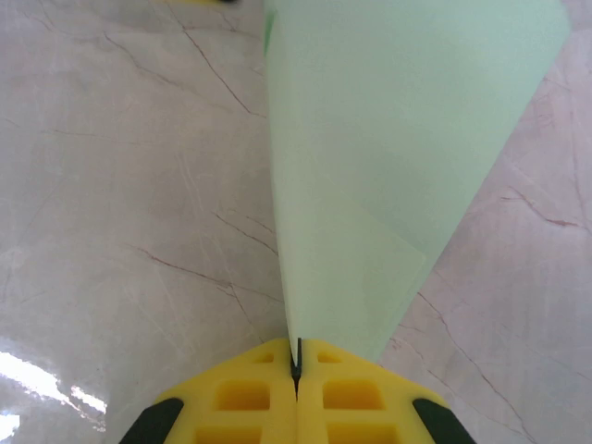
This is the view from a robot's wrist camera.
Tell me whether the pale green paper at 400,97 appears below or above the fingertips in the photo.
above

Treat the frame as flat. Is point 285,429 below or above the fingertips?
below

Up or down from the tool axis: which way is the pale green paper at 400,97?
up

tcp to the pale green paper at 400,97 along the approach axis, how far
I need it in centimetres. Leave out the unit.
5.6

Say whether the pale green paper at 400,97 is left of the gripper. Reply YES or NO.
NO

